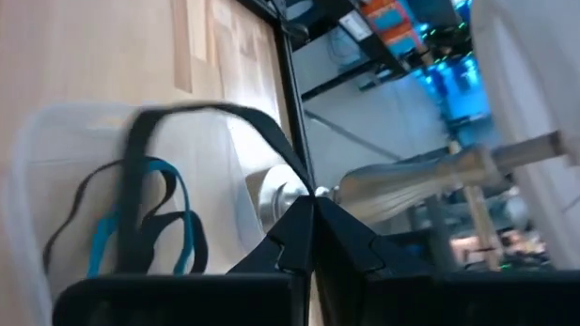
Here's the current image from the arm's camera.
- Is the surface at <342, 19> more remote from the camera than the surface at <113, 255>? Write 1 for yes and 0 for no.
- 1
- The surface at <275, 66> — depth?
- 20.3 in.
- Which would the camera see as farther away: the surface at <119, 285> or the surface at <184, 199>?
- The surface at <184, 199>.
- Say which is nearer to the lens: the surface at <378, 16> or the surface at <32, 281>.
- The surface at <32, 281>.
